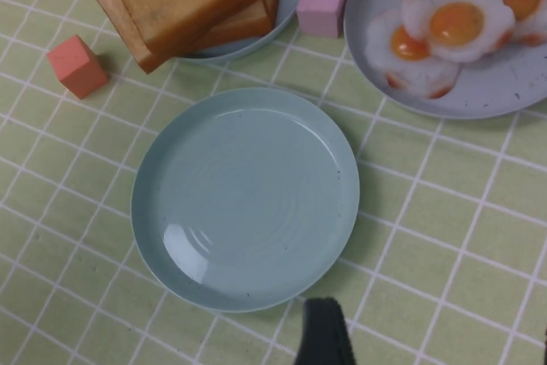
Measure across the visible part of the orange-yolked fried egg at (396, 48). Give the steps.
Real span ≈ 8.9 cm
Edge pixels: (369, 23), (445, 94)
Span in the image = √((445 - 369)² + (94 - 23)²) = 104 px
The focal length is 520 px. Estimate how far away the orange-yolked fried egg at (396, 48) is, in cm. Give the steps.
Depth = focal length × real span / span in the image = 520 × 8.9 / 104 = 44.5 cm
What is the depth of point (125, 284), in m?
0.433
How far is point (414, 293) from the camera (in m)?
0.372
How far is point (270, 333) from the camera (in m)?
0.390
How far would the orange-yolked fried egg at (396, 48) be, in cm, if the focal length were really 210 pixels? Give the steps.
Depth = focal length × real span / span in the image = 210 × 8.9 / 104 = 18.0 cm
